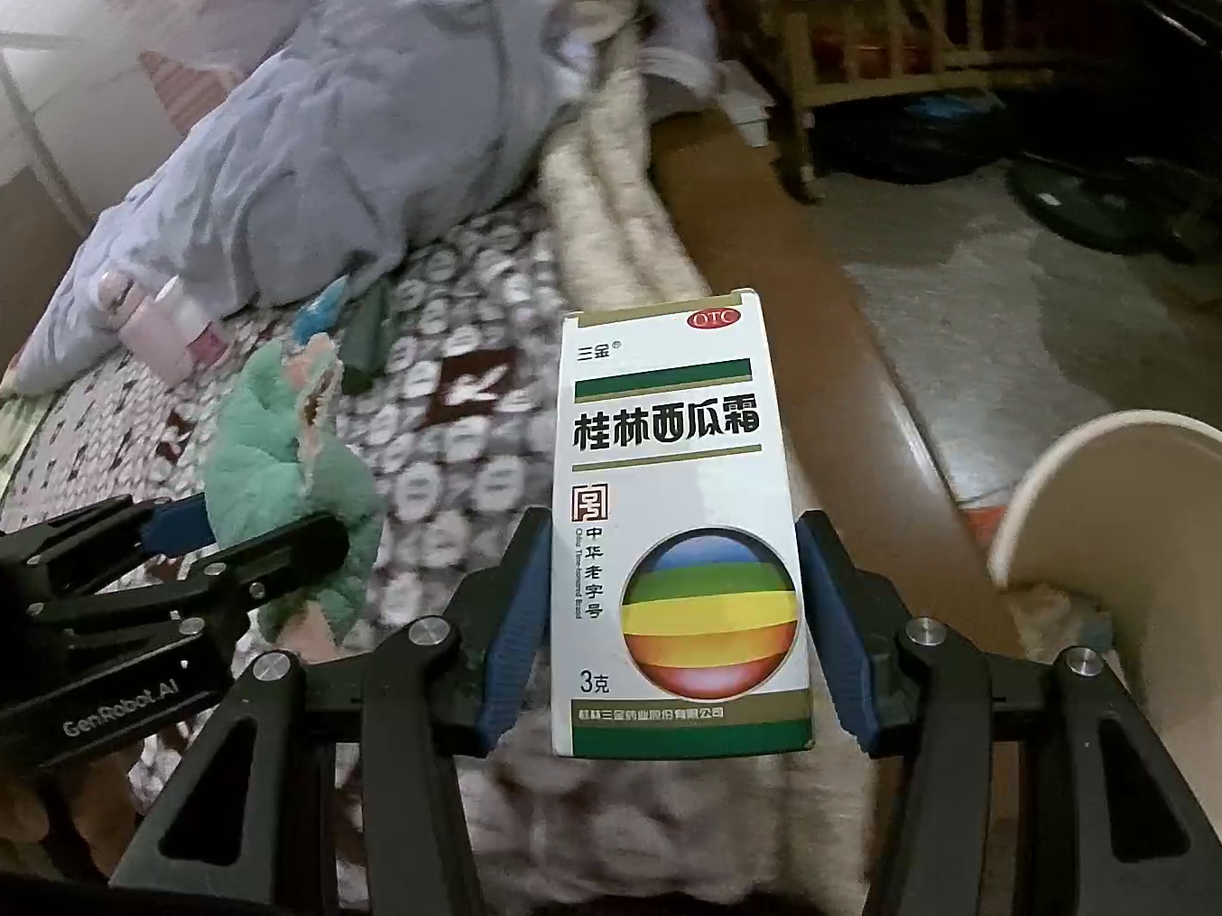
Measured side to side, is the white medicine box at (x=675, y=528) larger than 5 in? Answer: No
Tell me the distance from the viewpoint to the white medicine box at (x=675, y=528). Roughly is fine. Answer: About 11 cm
